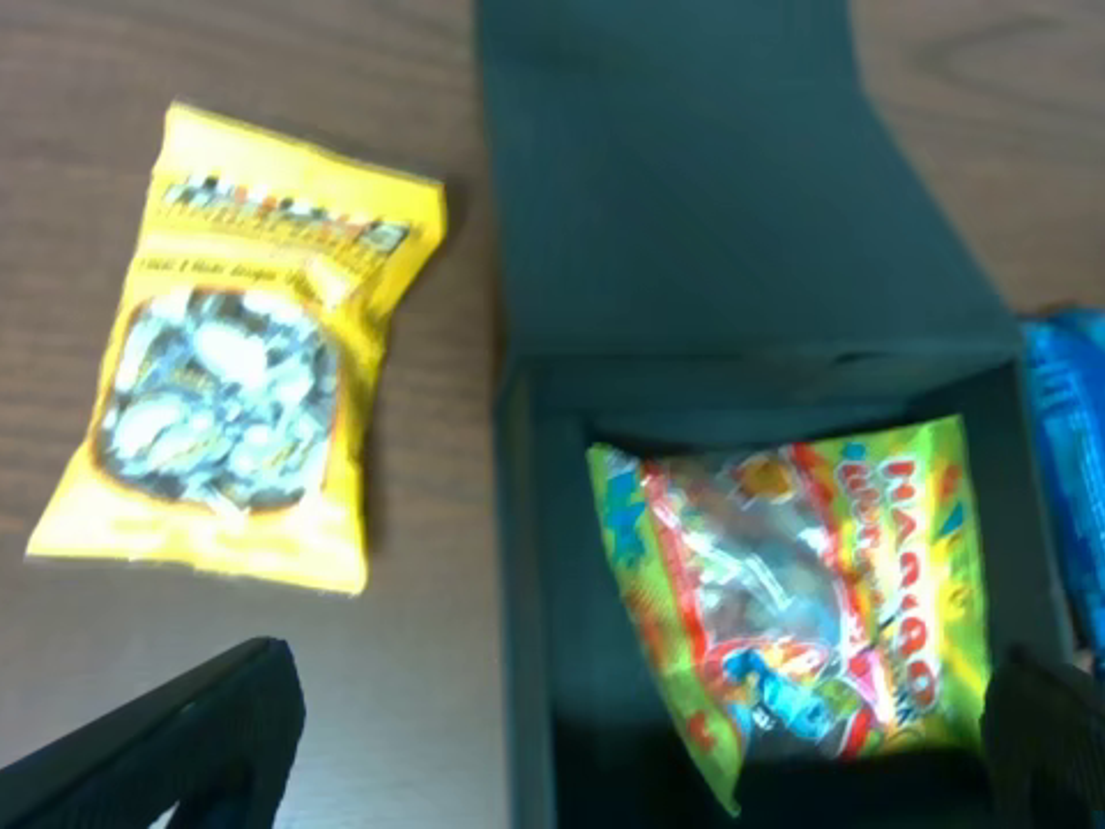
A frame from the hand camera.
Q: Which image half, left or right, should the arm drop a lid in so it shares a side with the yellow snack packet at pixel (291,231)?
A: left
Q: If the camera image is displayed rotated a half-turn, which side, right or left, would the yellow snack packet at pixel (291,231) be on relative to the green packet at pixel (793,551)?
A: right
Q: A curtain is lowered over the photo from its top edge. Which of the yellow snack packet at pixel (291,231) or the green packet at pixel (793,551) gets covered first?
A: the yellow snack packet
